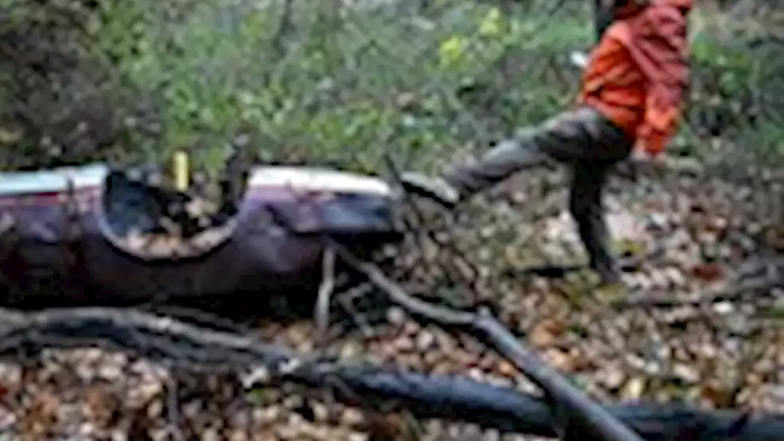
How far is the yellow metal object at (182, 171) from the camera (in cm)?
618.0
